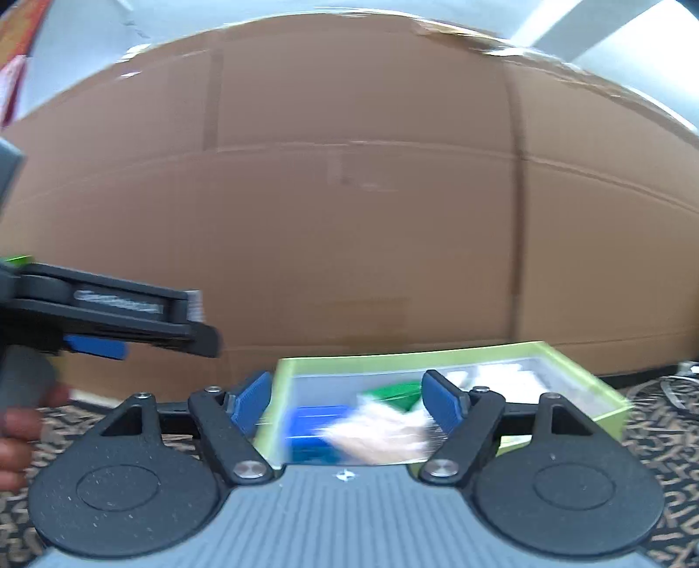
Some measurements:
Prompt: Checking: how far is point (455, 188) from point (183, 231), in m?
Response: 0.303 m

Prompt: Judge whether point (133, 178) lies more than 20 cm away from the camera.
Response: yes

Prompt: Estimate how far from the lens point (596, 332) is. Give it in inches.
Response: 13.5 in

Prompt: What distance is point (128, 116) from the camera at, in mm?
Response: 299 mm

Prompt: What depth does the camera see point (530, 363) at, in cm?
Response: 32.3 cm

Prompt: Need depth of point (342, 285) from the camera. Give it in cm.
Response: 34.0 cm

